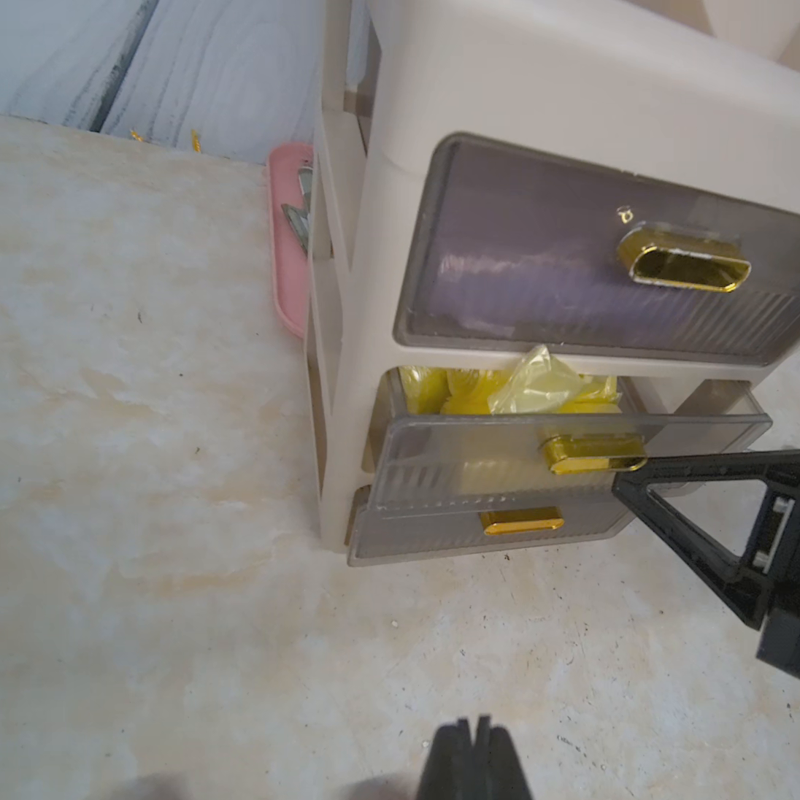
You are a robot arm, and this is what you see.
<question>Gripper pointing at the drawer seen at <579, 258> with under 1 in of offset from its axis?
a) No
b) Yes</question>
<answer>a) No</answer>
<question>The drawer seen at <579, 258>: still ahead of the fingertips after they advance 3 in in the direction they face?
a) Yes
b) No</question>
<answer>a) Yes</answer>
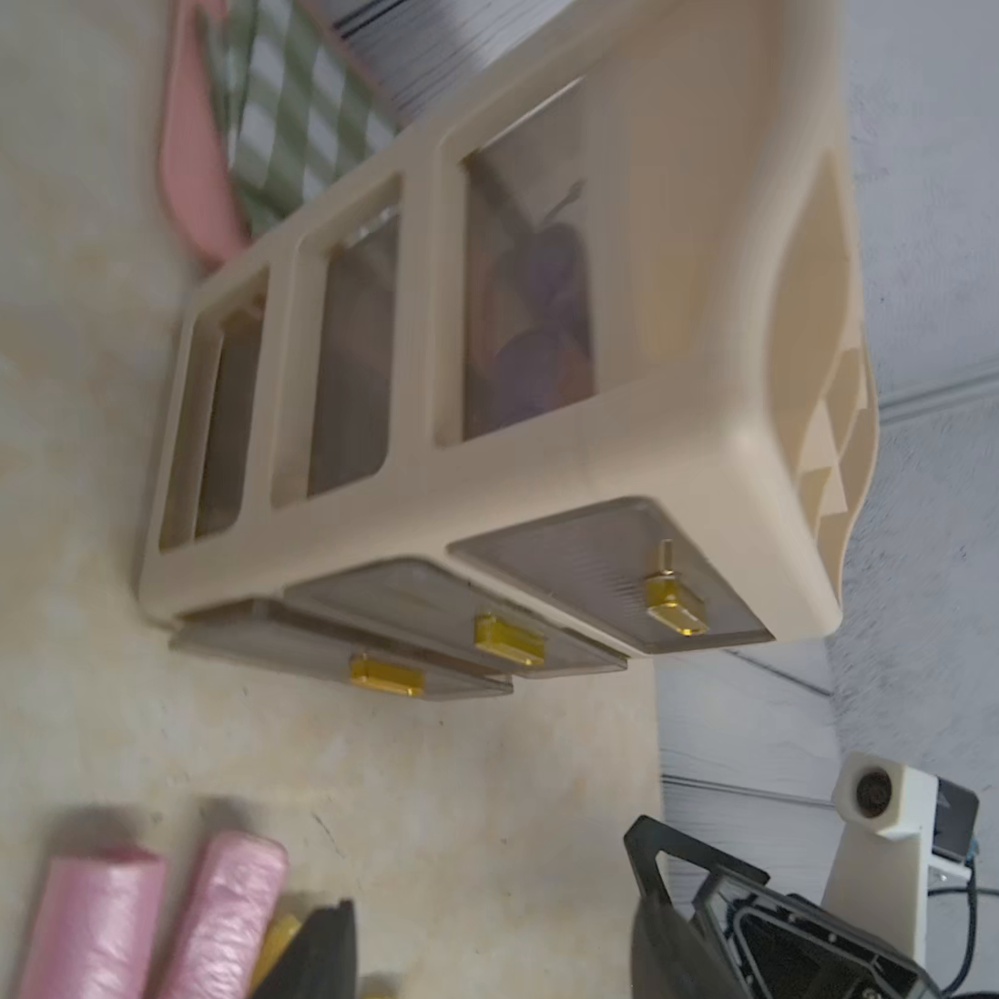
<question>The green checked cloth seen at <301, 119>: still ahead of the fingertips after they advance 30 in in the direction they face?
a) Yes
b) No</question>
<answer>b) No</answer>
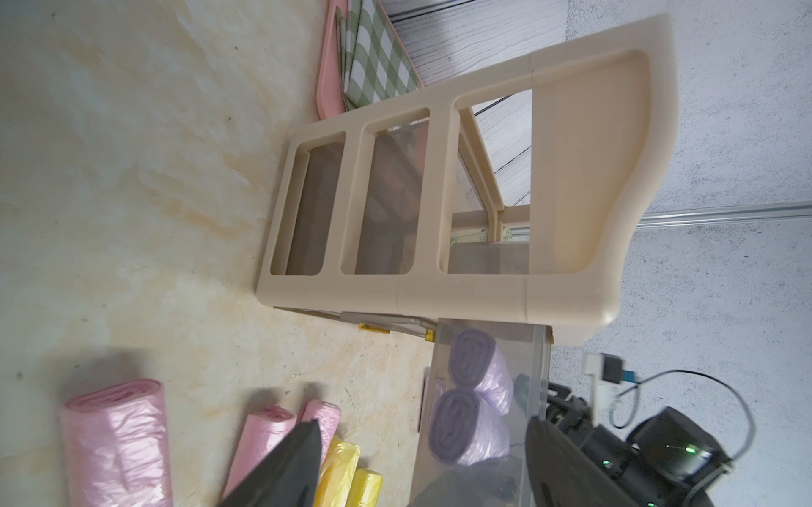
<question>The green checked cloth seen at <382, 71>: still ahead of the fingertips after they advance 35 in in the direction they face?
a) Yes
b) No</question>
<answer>b) No</answer>
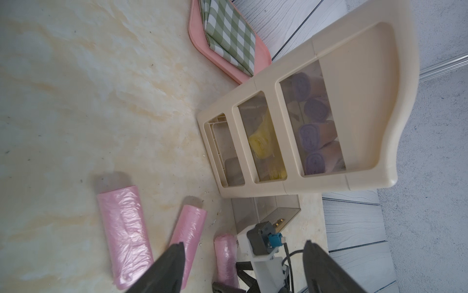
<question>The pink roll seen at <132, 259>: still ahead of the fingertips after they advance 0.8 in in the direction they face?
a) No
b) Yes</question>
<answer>b) Yes</answer>
